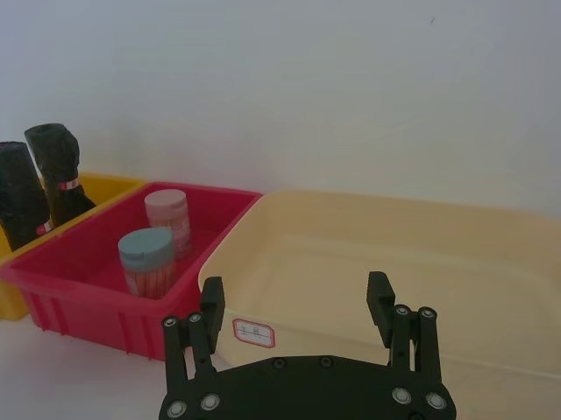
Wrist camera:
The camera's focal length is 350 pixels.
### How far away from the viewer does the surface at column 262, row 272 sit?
About 16 in

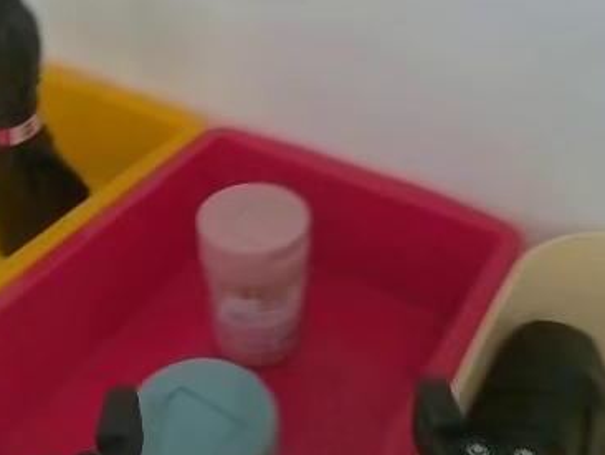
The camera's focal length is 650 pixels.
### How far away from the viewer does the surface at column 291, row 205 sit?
About 12 in

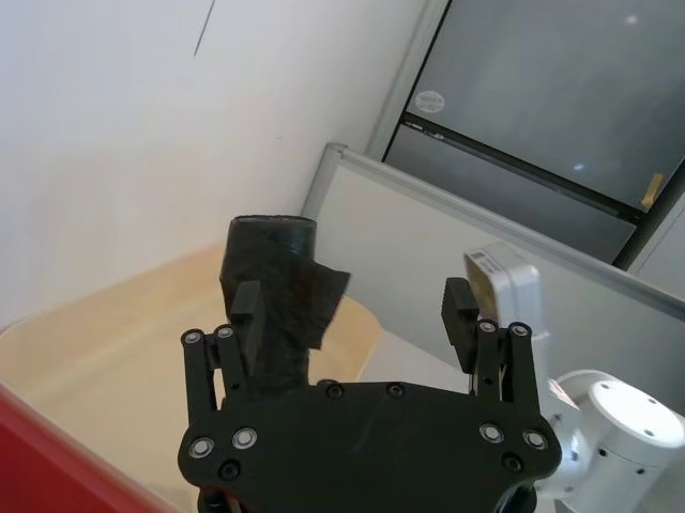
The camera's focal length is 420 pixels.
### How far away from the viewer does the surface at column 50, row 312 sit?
About 15 in

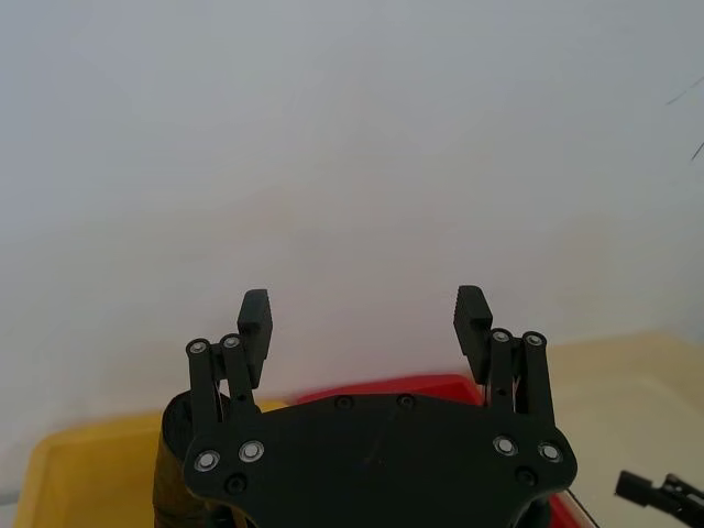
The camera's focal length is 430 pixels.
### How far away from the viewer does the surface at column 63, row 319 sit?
About 11 in

